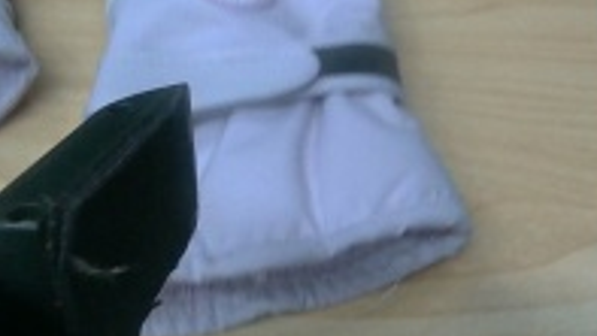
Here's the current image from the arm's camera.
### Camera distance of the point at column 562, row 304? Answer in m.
That's 0.182 metres.

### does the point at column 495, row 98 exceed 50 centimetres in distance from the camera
No

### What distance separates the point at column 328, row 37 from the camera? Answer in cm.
Depth: 21.2 centimetres.

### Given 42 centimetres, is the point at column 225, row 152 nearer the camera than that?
Yes

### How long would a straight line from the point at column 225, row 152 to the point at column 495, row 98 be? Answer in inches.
Best guess: 4.0 inches.

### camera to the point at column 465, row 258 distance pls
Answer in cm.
The point at column 465, row 258 sits about 19.5 centimetres away.

